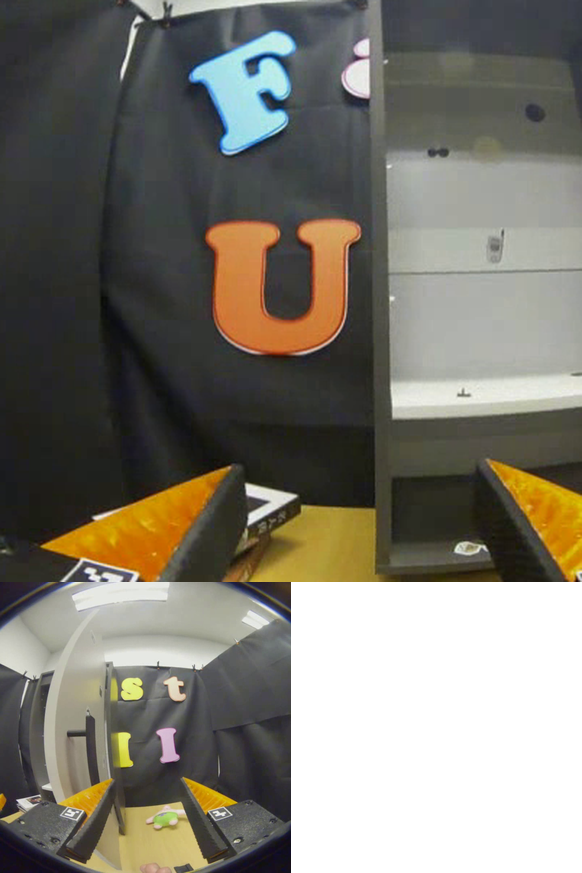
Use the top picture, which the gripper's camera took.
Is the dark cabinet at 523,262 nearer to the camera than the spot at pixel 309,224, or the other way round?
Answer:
The dark cabinet at 523,262.
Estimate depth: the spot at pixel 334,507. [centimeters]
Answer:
80.8 cm.
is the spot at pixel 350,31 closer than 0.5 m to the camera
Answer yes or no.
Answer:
No.
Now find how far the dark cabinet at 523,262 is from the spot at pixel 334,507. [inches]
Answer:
24.4 in.
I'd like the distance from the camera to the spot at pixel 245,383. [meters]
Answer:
0.851 m.
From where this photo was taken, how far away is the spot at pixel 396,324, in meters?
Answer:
0.641 m.
